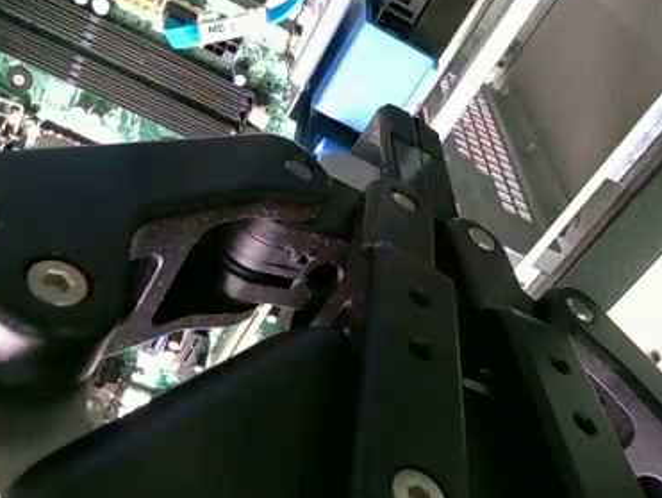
distance camera to the disk seen at column 355, row 79:
6.8 in
the spot at pixel column 600, row 343 depth (from camera):
4.5 in
depth separation the spot at pixel column 79, row 338 to the spot at pixel column 382, row 284:
0.9 in
the spot at pixel column 532, row 240 depth:
8.0 in
the spot at pixel column 650, row 298 range from camera:
16.3 in
the spot at pixel column 416, row 157 distance to camera:
5.7 in
the spot at pixel column 543, row 74 camera depth:
11.3 in
